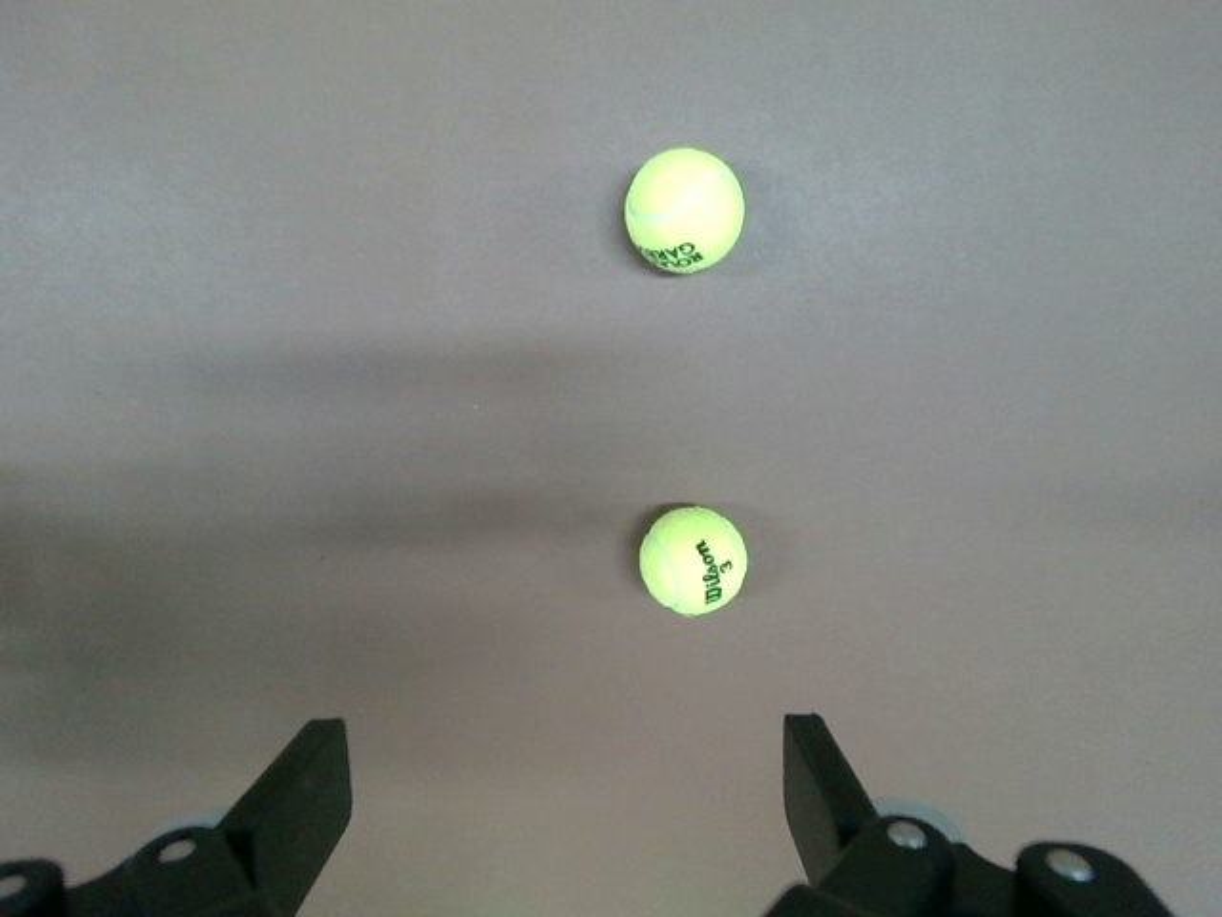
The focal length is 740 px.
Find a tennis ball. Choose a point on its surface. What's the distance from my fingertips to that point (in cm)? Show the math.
Where the fingertips would meet: pixel (566, 730), depth ~ 16.4 cm
Tennis ball: pixel (684, 209), depth ~ 40.0 cm
Forward = object depth - fingertip depth = 40.0 - 16.4 = 23.6 cm
Right of the fingertips ~ 4.8 cm
Down from the fingertips ~ -19.7 cm
Total distance = sqrt(forward**2 + right**2 + down**2) = sqrt(23.6**2 + 4.8**2 + (-19.7)**2) = 31.1 cm
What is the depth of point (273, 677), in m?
0.537
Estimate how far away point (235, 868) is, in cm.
10.2
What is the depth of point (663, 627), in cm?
52.5
